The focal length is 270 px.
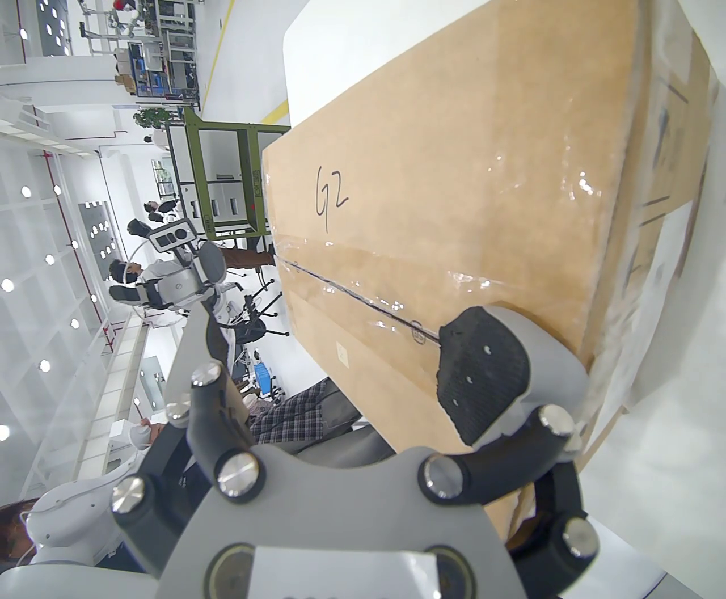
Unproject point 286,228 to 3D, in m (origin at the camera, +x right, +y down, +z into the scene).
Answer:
(-0.064, -0.061, 0.269)

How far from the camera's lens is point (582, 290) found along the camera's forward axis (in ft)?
0.22

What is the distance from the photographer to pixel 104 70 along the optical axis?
407.7 cm

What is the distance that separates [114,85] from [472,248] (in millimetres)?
6724

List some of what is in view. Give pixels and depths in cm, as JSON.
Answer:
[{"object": "box", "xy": [454, 170], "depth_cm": 9.6}]

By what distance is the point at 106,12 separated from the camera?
11.173 feet

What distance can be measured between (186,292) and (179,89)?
5887mm

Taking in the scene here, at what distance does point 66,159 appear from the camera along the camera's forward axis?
450.3 centimetres

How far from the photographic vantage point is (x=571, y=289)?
0.232 feet

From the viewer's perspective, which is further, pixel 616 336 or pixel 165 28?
pixel 165 28

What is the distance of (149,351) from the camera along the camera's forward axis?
5167 mm

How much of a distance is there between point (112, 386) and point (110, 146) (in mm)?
4360

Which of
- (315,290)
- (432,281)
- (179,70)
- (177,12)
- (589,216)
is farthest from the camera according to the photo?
(179,70)

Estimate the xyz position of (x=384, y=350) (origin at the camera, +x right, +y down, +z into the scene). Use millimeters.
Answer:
(20, 38, 169)

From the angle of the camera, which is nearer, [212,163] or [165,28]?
[212,163]

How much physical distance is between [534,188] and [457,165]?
0.03 metres

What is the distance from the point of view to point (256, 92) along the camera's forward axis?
2.43m

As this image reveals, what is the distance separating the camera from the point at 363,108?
13.2 cm
